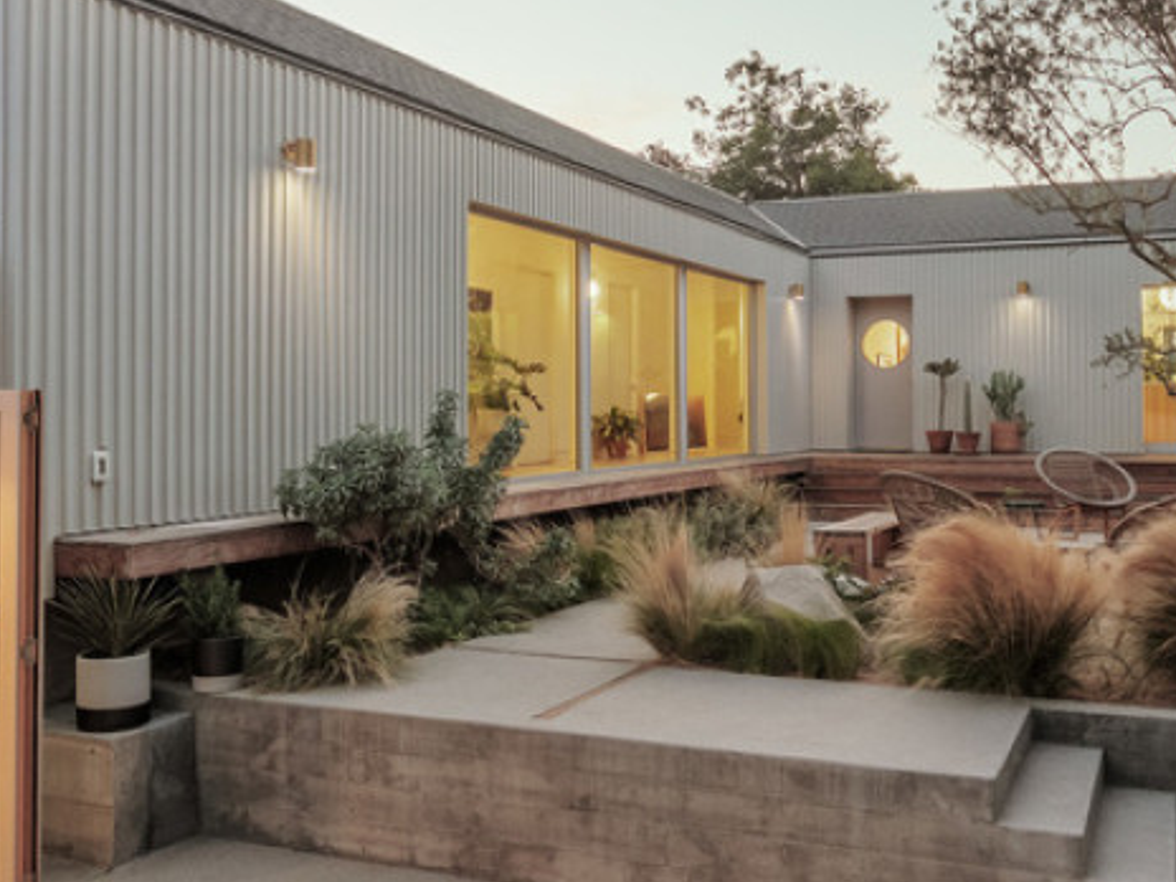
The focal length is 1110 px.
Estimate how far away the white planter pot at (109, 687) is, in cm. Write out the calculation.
Edges: (113, 656), (113, 732)
True span: about 28.0 cm
Apparent span = 732 - 656 = 76 px
Distance = focal length * true span / apparent span = 1110 * 28.0 / 76 = 408.9 cm
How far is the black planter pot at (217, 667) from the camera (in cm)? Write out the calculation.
Edges: (217, 636), (217, 693)
True span: about 22.2 cm
Apparent span = 693 - 636 = 57 px
Distance = focal length * true span / apparent span = 1110 * 22.2 / 57 = 432.3 cm
